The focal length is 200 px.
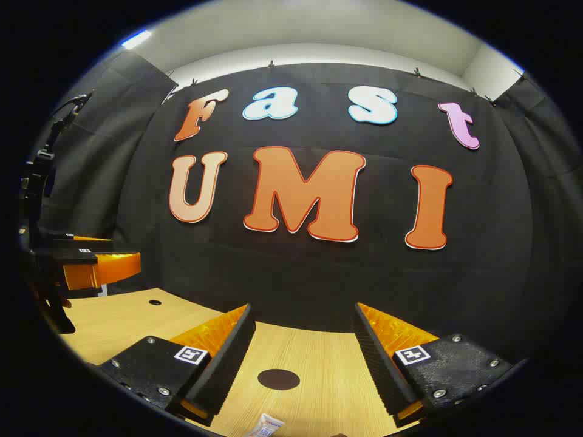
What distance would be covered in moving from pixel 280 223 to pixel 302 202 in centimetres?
10.1

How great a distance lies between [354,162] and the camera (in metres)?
0.570

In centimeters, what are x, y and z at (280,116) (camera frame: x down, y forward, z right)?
(-45.6, 67.5, -5.0)

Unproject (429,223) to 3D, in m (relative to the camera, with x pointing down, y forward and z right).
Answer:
(0.015, 0.507, 0.434)

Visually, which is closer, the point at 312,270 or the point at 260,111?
the point at 312,270

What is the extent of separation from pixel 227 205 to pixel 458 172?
852 mm

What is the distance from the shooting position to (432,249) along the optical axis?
500mm

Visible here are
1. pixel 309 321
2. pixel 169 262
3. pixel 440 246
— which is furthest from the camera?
pixel 169 262

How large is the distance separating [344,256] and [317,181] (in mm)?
272

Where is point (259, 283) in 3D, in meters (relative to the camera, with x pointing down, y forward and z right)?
(0.249, 0.621, -0.110)

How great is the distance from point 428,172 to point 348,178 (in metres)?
0.289

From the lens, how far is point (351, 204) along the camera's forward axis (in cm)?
55.9

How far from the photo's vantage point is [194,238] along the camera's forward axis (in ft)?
2.240

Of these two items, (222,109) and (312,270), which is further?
(222,109)

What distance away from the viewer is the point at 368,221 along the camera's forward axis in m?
0.551

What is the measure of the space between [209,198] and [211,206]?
0.035 metres

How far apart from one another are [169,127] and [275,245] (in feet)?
2.967

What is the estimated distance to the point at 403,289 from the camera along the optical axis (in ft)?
1.711

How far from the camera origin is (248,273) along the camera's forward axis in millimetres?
630

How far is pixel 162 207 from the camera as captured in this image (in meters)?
0.739

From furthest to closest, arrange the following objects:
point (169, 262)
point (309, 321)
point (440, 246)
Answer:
point (169, 262), point (309, 321), point (440, 246)

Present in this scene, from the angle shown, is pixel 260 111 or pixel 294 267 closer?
pixel 294 267

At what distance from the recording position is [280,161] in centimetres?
62.3
